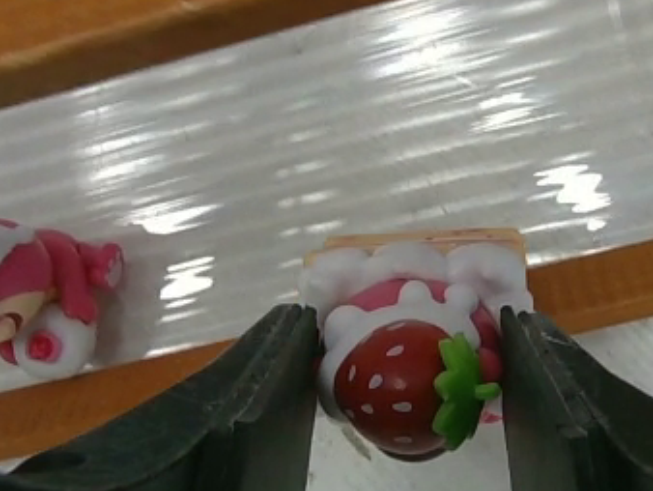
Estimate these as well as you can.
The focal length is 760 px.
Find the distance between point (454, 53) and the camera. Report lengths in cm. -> 23.2
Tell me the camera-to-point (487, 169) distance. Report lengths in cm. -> 22.5
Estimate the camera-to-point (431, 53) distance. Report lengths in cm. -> 23.4
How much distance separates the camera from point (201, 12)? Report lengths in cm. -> 8.0
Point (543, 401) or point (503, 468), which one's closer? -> point (543, 401)
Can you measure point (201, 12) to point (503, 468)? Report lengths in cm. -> 17.4
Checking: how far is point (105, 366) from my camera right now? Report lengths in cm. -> 24.7
